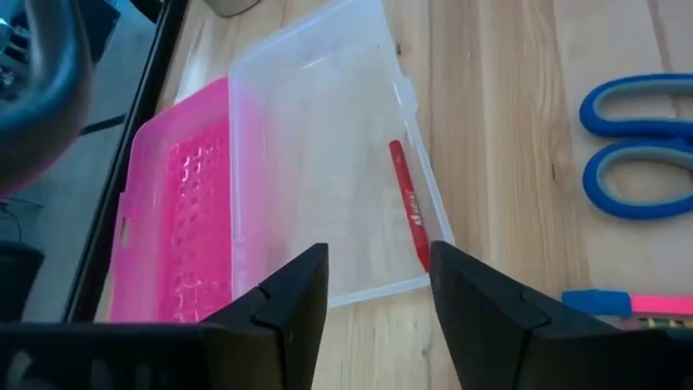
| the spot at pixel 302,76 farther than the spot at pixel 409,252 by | 9.2 centimetres |
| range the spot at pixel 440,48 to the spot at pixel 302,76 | 11.6 centimetres |
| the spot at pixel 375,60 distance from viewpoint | 26.9 centimetres |
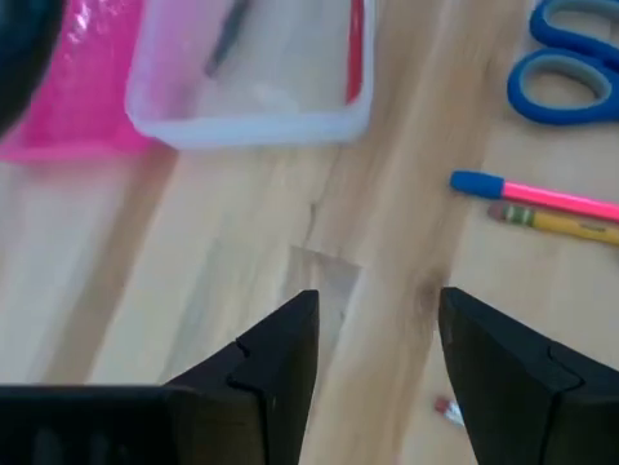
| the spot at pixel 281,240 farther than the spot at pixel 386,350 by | 3.1 centimetres |
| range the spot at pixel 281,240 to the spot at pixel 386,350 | 8.0 centimetres |
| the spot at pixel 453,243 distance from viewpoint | 20.0 centimetres |
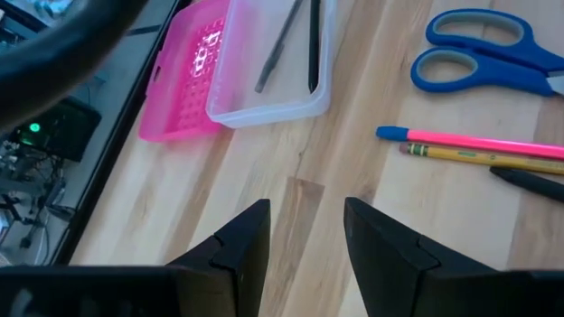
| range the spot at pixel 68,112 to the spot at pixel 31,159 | 55.6 centimetres |
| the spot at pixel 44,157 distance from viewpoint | 248.9 centimetres |
